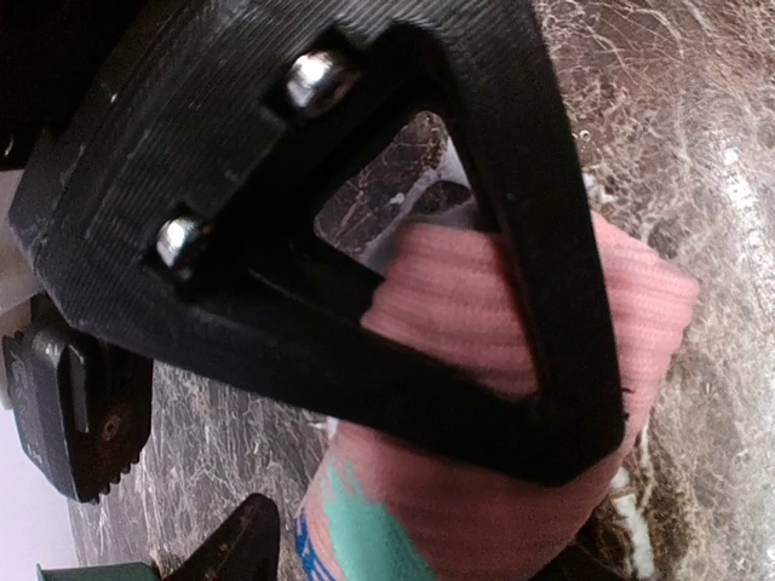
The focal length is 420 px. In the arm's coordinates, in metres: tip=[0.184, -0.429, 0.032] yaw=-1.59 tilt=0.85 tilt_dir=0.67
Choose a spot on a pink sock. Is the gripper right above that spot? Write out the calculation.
Pink sock: at (391, 511)
Going straight down, the gripper lands at: (387, 512)
Gap right in the image ≈ 0.022 m
Gap up in the image ≈ 0.012 m
Image right, in the arm's axes = (cos(yaw), sin(yaw)) = (cos(-1.59), sin(-1.59)) = (-0.019, -1.000)
Image up, in the arm's axes = (-sin(yaw), cos(yaw)) = (1.000, -0.019)
Move = gap right · image right + gap up · image up = 0.022 · (-0.019, -1.000) + 0.012 · (1.000, -0.019) = (0.012, -0.022) m
Target = tip + move = (0.184, -0.429) + (0.012, -0.022) = (0.196, -0.451) m
Distance to move = √(0.012² + (-0.022)²) = 0.025 m
Lined up (within 0.02 m)? 0.025 ≥ 0.02, so no
